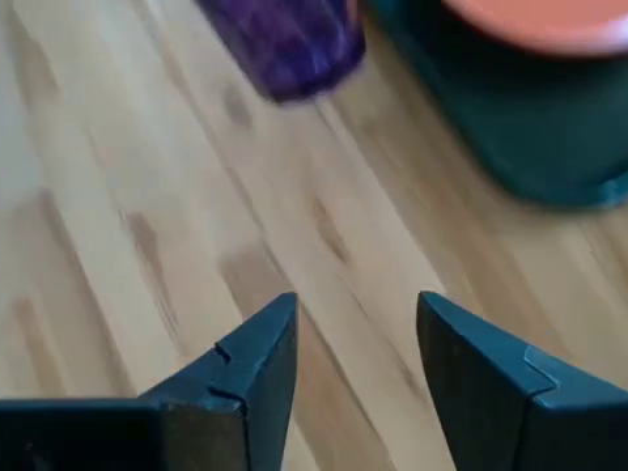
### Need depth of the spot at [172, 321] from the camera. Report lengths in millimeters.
301

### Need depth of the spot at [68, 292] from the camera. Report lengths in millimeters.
312

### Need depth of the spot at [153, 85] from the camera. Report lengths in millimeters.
341

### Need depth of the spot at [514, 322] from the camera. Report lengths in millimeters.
281

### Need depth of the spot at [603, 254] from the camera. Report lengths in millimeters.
285

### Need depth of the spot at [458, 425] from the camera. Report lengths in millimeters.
82

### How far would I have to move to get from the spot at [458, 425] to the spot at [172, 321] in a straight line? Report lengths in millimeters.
255

